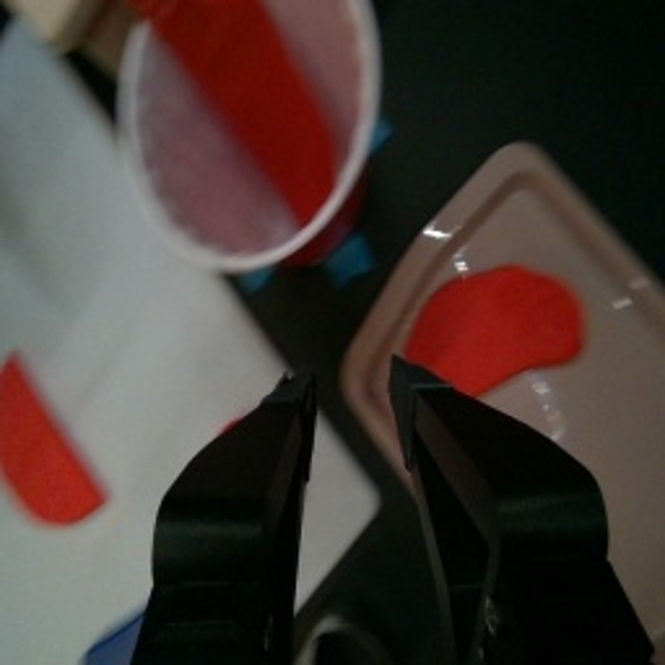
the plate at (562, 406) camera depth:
0.235 m
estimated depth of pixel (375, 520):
0.267 m
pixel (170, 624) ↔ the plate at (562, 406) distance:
0.231 m
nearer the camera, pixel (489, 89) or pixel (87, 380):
pixel (489, 89)
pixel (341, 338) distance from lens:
0.277 m
